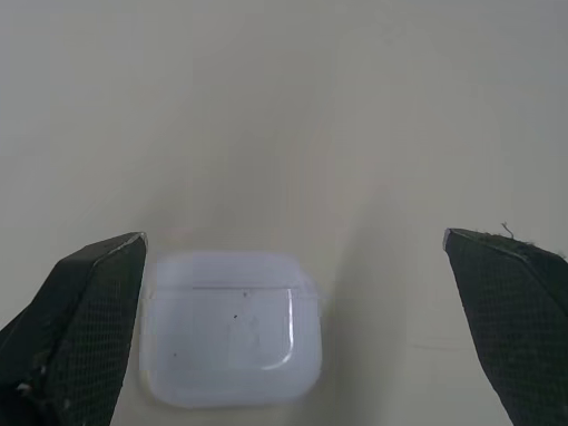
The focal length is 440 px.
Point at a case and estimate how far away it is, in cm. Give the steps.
Position in the image: (233, 327)
Opposite edges: (230, 252), (230, 405)
Size in the image = 405 - 252 = 153 px
Physical size ~ 4.8 cm
Distance = focal length * physical size / size in the image = 440 * 4.8 / 153 = 13.8 cm
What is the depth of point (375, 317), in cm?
15.0
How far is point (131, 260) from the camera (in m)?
0.09
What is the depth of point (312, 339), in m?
0.14
